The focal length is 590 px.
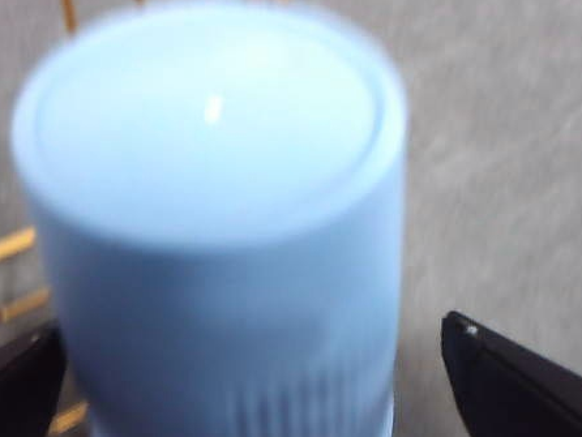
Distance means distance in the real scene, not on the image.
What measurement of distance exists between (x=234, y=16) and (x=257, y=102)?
22 millimetres

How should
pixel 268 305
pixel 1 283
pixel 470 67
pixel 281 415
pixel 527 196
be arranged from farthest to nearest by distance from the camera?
pixel 470 67 > pixel 527 196 > pixel 1 283 > pixel 281 415 > pixel 268 305

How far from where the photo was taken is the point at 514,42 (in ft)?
1.157

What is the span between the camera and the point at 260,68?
93 millimetres

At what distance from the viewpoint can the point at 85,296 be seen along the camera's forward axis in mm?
87

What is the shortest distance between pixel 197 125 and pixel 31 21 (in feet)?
1.076

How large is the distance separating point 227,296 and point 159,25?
0.049 meters

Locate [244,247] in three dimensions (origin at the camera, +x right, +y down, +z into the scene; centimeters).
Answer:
(-0.6, 0.4, 7.4)

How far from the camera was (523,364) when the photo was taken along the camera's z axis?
10.6 centimetres

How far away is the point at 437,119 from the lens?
31.1 centimetres

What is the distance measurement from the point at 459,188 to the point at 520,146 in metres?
0.043

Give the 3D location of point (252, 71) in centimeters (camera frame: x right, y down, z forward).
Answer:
(-0.6, -2.3, 9.2)

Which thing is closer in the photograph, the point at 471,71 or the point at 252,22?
the point at 252,22

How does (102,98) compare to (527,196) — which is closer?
(102,98)

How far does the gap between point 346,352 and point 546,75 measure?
282mm

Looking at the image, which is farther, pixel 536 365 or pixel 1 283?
pixel 1 283

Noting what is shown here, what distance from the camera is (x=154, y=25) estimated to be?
9.9cm

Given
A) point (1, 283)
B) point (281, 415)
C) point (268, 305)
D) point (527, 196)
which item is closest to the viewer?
point (268, 305)

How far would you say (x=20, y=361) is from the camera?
0.346ft

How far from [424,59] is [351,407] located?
0.870 ft

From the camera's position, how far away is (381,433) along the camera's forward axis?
0.166 m

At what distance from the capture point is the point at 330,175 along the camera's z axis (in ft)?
0.260

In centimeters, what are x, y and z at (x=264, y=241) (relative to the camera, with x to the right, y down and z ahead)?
(-0.3, 0.3, 7.4)
